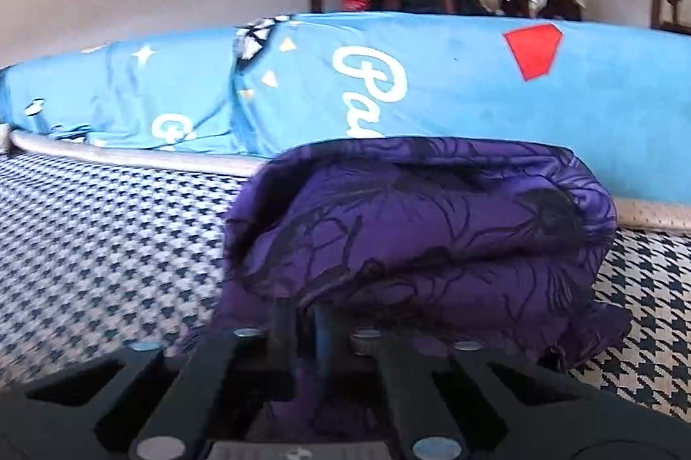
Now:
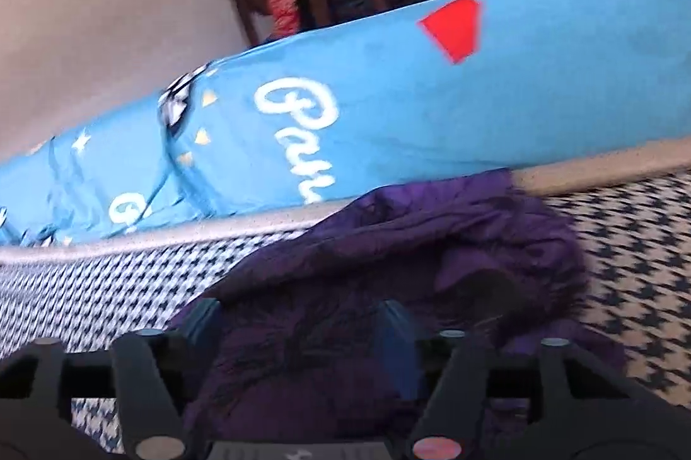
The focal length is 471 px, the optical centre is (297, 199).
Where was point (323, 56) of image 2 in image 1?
[405, 38]
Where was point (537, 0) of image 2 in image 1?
[611, 48]
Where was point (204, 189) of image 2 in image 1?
[256, 128]
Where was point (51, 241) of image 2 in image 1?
[83, 140]
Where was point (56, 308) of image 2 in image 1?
[74, 201]
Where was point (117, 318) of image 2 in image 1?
[138, 223]
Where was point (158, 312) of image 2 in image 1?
[183, 226]
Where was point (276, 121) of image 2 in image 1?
[347, 84]
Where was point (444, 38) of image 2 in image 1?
[521, 55]
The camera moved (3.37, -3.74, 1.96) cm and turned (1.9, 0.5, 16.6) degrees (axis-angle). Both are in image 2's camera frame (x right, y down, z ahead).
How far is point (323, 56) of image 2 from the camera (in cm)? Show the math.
In image 1: (405, 38)
Lens distortion: too large to triangulate
Depth by eye: about 44.5 cm
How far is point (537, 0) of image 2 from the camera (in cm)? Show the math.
In image 1: (611, 48)
Lens distortion: too large to triangulate
Depth by eye: about 34.2 cm
